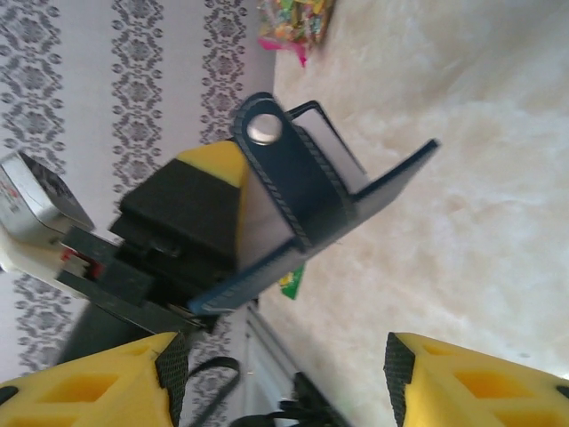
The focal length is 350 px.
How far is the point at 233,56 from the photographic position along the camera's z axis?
58.2cm

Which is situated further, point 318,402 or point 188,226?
point 318,402

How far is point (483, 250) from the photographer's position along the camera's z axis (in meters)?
0.247

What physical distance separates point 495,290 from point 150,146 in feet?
1.655

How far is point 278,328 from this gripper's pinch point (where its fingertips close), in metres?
0.487

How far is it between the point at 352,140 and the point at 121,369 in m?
0.348

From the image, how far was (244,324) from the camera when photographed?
27.28 inches

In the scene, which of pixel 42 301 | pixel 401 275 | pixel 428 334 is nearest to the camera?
pixel 428 334

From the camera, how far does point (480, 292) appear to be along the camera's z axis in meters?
0.249

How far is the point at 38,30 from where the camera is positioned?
46.6 cm

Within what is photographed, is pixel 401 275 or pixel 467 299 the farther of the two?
pixel 401 275

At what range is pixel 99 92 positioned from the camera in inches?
20.06

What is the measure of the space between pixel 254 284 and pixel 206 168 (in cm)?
6.9

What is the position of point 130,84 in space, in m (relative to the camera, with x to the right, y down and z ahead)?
(-0.234, -0.202, 0.525)

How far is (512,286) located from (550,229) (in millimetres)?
45

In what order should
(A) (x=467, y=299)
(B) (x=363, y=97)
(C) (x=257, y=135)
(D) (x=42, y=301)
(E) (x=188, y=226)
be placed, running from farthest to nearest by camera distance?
(D) (x=42, y=301) > (B) (x=363, y=97) > (A) (x=467, y=299) > (E) (x=188, y=226) > (C) (x=257, y=135)

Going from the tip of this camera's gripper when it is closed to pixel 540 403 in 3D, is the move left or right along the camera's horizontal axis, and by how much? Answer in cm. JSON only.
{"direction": "right", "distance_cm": 4.2}

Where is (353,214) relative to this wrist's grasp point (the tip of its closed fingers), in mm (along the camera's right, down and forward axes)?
(20, -36, 12)

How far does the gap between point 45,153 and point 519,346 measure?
0.590 metres

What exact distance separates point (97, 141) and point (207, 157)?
43.4cm

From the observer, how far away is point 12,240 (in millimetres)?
158

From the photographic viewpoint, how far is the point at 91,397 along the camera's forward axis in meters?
0.071

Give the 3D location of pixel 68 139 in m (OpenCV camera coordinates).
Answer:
(-0.314, -0.114, 0.504)

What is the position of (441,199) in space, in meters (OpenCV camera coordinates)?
(0.125, -0.014, 0.278)

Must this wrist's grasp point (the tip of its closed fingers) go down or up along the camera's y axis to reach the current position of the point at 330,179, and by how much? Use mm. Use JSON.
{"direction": "up", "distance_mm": 46}

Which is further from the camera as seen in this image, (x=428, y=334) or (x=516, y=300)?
(x=428, y=334)

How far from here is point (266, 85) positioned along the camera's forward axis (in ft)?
2.022
